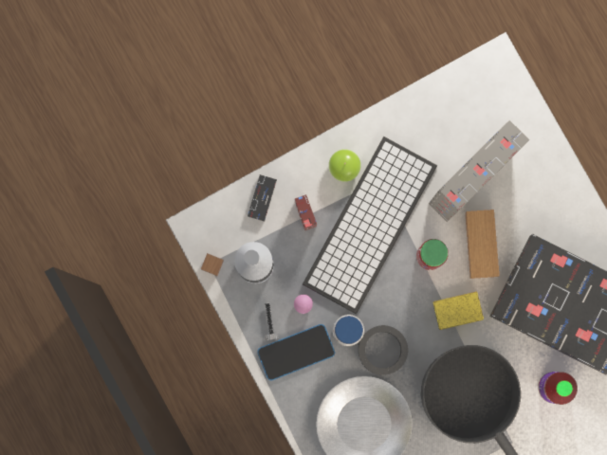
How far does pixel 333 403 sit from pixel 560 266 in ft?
1.806

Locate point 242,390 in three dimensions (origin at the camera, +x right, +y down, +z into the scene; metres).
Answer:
(-0.152, 0.403, 4.550)

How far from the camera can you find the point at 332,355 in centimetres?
384.3

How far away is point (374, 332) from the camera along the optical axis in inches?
149.88

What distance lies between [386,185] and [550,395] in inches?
21.94

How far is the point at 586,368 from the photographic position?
384.9 cm

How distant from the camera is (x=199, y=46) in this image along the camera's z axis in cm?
461.4

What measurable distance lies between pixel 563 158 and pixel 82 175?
4.297 feet

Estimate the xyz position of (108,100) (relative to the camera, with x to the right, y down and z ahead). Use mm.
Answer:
(-489, -320, 4604)

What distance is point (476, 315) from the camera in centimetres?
383.1

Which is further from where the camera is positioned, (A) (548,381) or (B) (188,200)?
(B) (188,200)

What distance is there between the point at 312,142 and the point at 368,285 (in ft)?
1.069

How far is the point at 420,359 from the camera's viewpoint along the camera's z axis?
385.1 centimetres

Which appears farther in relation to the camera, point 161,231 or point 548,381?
point 161,231

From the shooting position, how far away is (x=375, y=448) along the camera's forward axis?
3833mm

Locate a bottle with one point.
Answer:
[558,388]

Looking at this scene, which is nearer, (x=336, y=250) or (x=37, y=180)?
(x=336, y=250)

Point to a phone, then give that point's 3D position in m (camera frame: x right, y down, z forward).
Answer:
(296, 352), at (-0.015, 0.261, 3.844)

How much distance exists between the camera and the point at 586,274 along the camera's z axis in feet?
12.502
